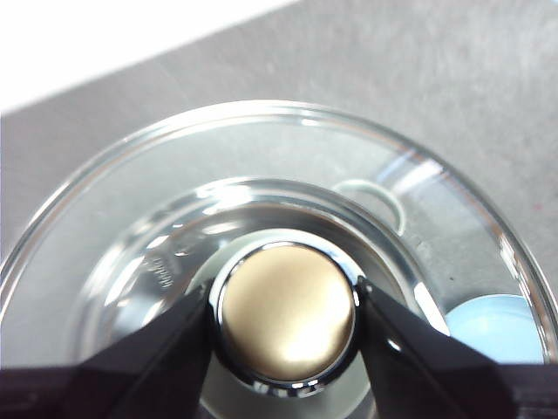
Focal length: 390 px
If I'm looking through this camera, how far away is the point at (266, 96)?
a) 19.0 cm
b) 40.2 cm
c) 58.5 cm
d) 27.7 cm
c)
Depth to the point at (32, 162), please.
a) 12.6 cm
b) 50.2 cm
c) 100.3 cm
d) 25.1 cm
b)
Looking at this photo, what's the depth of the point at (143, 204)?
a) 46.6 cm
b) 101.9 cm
a)
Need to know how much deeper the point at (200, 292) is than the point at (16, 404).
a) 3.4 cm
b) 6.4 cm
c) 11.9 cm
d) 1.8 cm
b)
